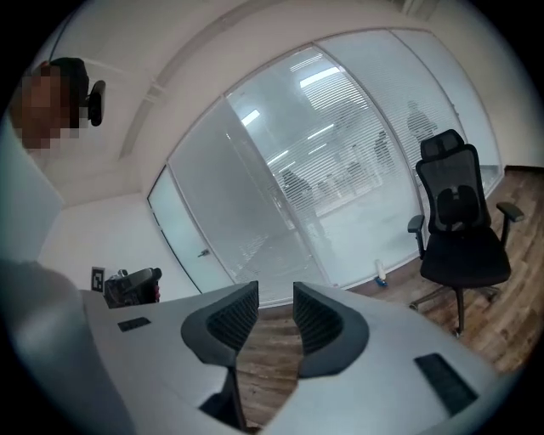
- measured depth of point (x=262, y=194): 104.4 cm
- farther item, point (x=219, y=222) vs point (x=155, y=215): point (x=155, y=215)
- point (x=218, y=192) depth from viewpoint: 115.8 cm
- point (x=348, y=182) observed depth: 84.0 cm
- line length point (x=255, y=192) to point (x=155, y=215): 180.8 cm
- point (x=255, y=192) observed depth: 105.8 cm
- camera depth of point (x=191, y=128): 104.8 cm
